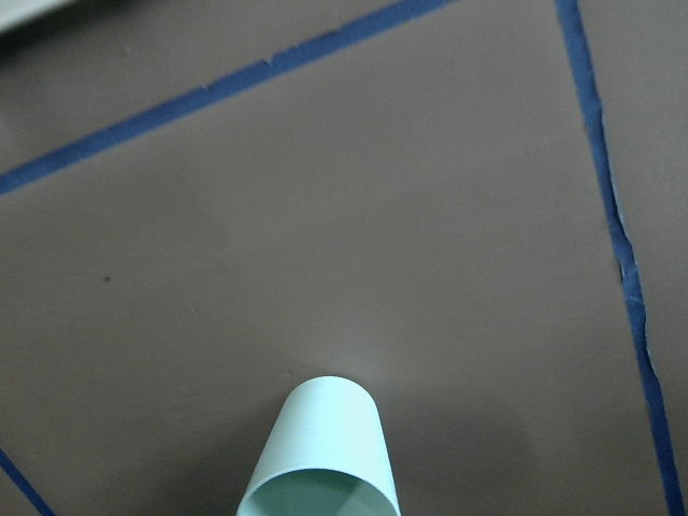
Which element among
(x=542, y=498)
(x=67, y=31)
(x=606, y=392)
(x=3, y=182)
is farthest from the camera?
(x=542, y=498)

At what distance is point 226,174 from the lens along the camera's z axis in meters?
0.248

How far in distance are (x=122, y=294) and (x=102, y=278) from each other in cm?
1.3

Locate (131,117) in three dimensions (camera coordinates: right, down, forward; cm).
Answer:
(-10.2, -6.8, 23.9)

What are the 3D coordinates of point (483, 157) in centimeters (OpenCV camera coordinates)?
(6.7, -5.0, 24.1)

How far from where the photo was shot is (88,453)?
0.318m

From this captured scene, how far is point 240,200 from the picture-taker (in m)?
0.252

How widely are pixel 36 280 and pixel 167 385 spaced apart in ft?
0.304

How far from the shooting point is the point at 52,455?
0.320 m

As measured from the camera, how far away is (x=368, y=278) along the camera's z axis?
0.875 ft

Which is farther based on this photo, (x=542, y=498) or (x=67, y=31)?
(x=542, y=498)

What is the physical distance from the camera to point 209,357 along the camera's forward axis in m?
0.288

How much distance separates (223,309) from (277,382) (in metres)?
0.055

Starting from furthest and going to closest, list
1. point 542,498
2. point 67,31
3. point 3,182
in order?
point 542,498, point 3,182, point 67,31

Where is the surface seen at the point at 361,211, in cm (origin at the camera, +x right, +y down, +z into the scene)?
(0.9, -2.5, 25.3)

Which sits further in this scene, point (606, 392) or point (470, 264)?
point (606, 392)

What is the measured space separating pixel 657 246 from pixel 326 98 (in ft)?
0.603

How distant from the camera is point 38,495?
1.095ft

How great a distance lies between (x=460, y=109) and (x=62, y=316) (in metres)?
0.240

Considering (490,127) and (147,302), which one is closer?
(490,127)

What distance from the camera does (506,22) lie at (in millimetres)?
219

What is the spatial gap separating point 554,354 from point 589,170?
10.4 centimetres

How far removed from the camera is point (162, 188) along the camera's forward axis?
251 mm
